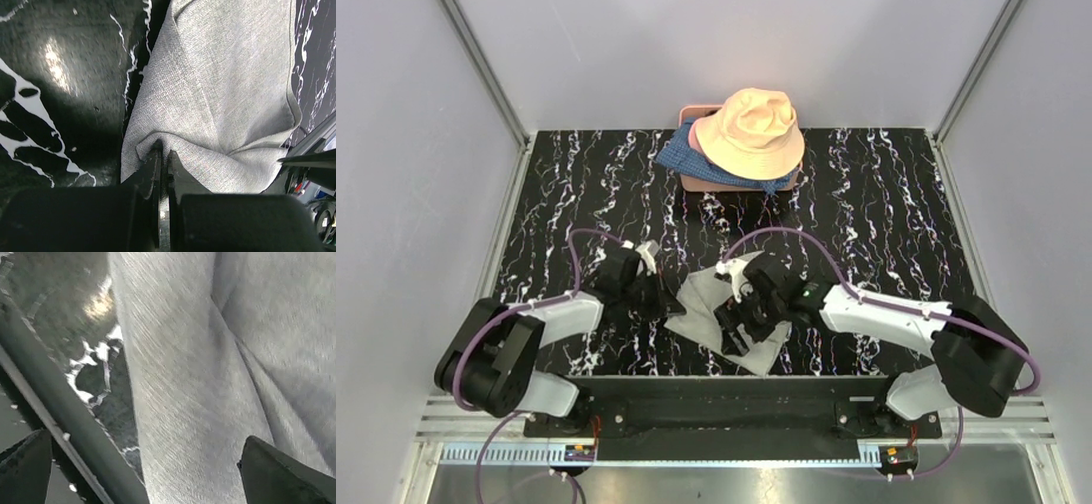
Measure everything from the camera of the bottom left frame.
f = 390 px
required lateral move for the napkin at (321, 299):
right
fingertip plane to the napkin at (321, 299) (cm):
5
